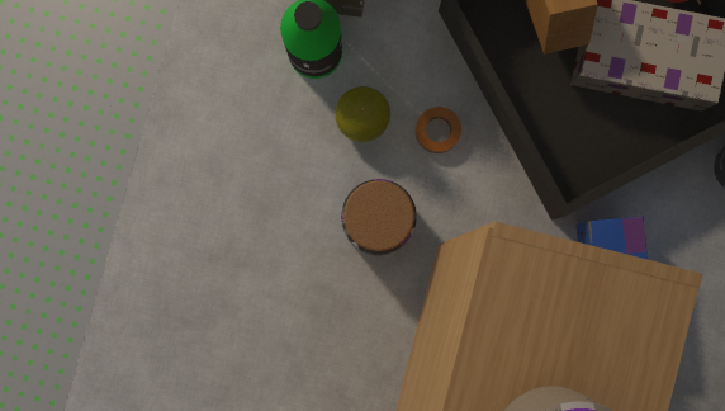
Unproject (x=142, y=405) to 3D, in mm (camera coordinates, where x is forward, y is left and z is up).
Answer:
(1283, 279, -254)

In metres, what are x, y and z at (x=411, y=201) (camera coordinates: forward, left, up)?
(1.212, -0.057, 0.005)

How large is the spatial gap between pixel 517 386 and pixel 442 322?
0.188 m

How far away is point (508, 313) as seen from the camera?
2.539 ft

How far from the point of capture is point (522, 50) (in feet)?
4.303

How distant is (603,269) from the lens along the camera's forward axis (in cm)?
77.6

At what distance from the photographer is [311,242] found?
1.298 metres

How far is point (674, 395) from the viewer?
1286 mm

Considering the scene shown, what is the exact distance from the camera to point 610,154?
1303 millimetres

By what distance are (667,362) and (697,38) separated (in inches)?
23.50

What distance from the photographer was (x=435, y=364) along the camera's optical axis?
91.9 centimetres

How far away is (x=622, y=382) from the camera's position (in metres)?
0.771

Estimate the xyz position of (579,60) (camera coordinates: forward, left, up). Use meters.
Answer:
(1.280, -0.265, 0.177)

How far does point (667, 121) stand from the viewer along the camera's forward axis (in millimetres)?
1306

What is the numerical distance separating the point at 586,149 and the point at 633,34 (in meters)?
0.148

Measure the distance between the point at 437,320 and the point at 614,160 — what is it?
411 mm
